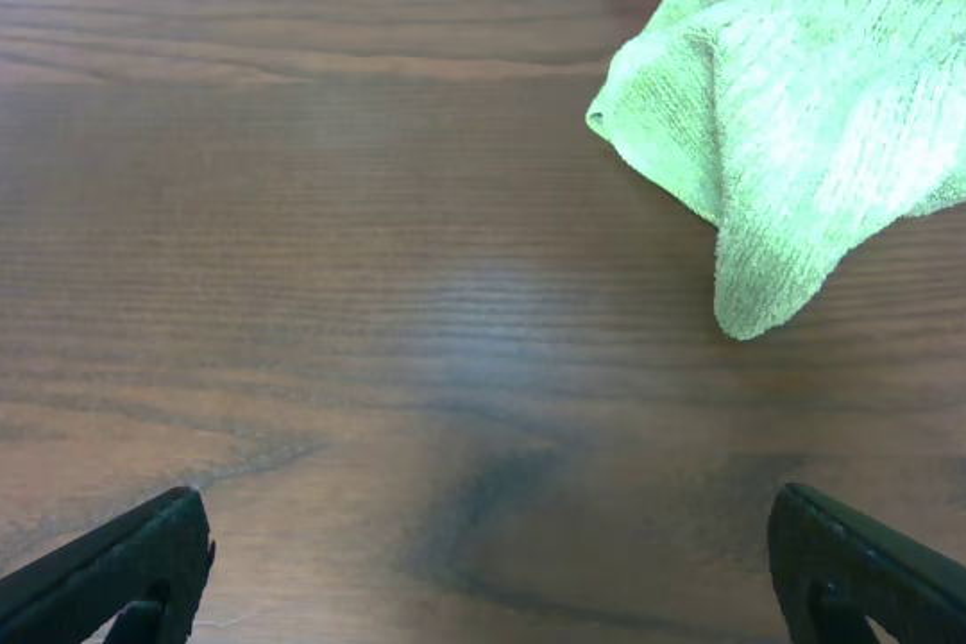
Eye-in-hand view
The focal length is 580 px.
For the TCP to aim directly at the green cloth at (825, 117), the required in-plane correction is 11.0 cm right and 5.4 cm up.
The camera is separated from the green cloth by 18.5 cm.
